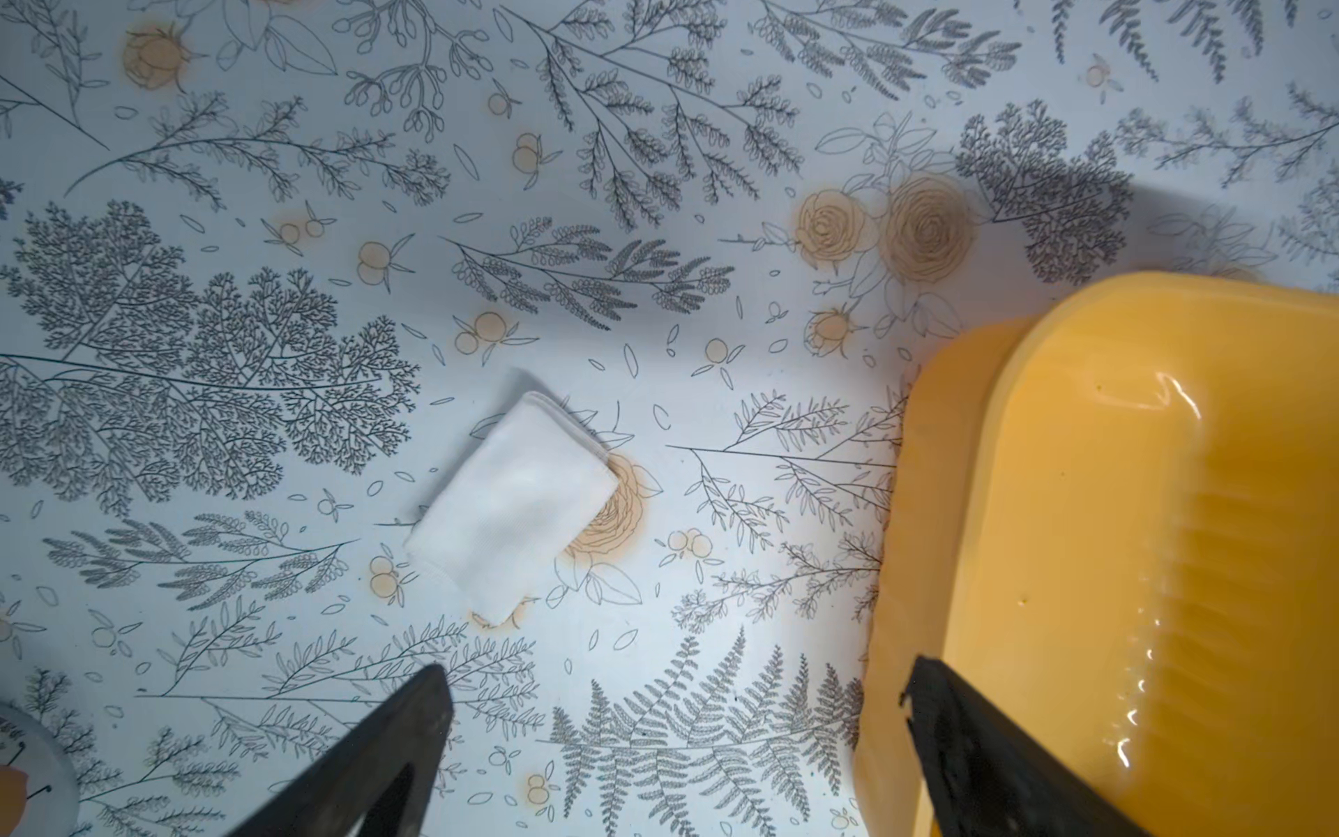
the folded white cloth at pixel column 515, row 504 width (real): 5.0cm
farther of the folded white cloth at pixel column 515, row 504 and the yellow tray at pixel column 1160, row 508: the yellow tray
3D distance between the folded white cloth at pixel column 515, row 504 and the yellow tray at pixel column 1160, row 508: 28.2cm
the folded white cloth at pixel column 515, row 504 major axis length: 7.6cm
